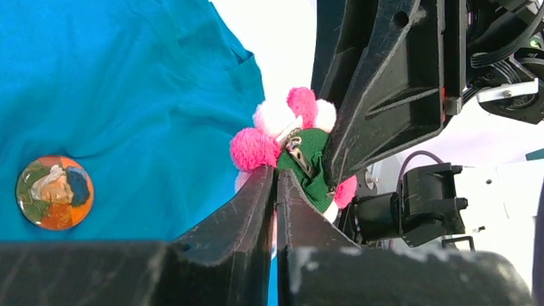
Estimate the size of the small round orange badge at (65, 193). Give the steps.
Actual size ≈ 4.1 cm
Edge pixels: (16, 193), (93, 193)
Size in the image = 93 - 16 = 77 px
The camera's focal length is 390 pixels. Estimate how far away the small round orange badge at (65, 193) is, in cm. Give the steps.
Distance = focal length * actual size / size in the image = 390 * 4.1 / 77 = 20.8 cm
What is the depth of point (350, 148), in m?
0.169
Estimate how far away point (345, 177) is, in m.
0.168
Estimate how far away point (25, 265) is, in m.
0.032
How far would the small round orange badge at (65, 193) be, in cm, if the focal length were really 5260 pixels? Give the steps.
Distance = focal length * actual size / size in the image = 5260 * 4.1 / 77 = 280.1 cm
